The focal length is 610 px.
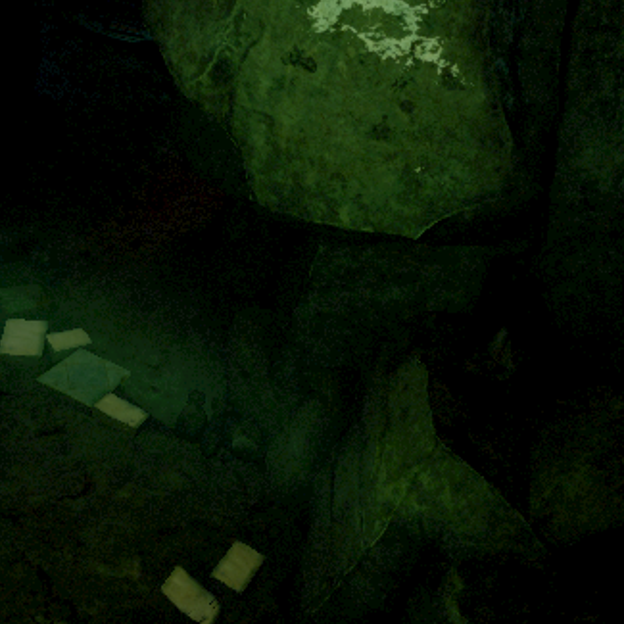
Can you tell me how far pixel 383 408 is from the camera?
5709mm

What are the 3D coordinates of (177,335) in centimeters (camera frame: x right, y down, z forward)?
(-182, 29, 899)

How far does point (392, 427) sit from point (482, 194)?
2190mm

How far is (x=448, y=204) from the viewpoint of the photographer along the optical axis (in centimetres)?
471

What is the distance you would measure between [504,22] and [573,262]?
2.29 m

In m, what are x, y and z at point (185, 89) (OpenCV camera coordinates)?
(-1.01, -1.85, 5.14)

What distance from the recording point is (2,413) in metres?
7.51

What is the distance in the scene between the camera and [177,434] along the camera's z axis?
7.78 m

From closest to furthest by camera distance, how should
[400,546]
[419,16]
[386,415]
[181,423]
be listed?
[419,16] → [400,546] → [386,415] → [181,423]

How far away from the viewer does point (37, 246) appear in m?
10.3

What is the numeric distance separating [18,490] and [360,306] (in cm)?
394

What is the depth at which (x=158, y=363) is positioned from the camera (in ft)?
27.9

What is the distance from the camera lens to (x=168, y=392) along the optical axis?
8.19 m

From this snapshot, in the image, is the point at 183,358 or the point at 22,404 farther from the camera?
the point at 183,358

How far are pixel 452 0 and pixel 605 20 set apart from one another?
1347 mm

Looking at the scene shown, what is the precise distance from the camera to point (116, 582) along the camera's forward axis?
624 cm

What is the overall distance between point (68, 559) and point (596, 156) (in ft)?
19.9

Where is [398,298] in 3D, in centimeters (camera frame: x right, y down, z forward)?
(88, -14, 599)

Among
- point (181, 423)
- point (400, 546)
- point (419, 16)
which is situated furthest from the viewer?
point (181, 423)

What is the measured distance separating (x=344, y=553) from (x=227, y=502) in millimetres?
2117

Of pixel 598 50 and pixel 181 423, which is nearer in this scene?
pixel 598 50

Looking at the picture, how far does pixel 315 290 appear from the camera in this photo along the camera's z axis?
631 cm

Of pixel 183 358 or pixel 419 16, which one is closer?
pixel 419 16
